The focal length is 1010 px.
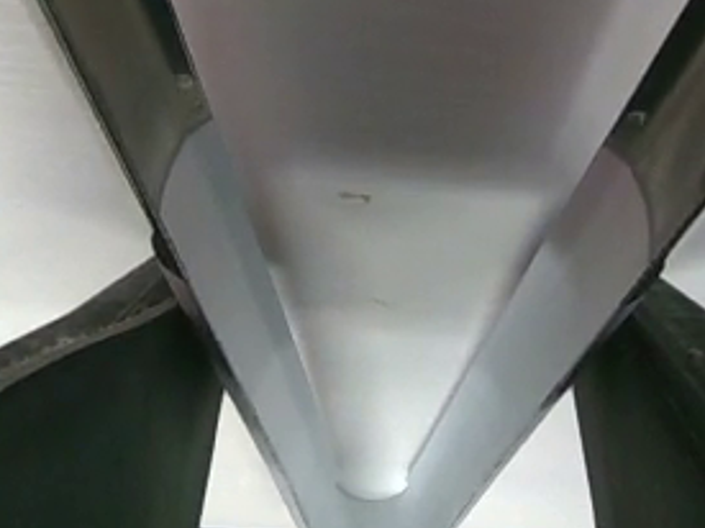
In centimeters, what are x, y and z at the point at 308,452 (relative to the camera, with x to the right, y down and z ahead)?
(-0.8, 3.4, 19.0)

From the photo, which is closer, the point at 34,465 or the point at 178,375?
the point at 34,465

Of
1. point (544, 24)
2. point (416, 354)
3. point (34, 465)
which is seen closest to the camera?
point (34, 465)

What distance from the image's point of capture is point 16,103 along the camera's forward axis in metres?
0.122

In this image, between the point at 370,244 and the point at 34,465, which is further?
the point at 370,244

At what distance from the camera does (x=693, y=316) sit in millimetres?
105

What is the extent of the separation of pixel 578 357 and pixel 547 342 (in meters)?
0.011

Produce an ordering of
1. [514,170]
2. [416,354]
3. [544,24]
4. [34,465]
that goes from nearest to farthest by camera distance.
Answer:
[34,465] → [544,24] → [514,170] → [416,354]

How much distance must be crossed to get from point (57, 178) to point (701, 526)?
90 mm

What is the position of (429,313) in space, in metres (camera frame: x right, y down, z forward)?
(0.012, 0.008, 0.161)

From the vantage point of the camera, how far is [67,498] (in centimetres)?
8.4

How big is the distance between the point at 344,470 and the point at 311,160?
0.104m

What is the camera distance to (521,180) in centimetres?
12.9

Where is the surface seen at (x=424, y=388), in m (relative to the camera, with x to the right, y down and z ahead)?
(0.013, 0.022, 0.185)

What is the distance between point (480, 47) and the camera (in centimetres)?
10.9

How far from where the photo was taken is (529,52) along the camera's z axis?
10.9 centimetres

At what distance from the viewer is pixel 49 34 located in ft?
0.364

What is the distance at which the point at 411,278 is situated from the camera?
0.152 m

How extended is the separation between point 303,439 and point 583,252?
0.074m

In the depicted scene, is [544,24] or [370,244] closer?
[544,24]

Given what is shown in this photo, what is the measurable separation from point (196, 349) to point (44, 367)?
37 millimetres

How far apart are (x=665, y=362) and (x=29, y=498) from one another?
0.183 feet

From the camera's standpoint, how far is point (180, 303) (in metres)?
0.120
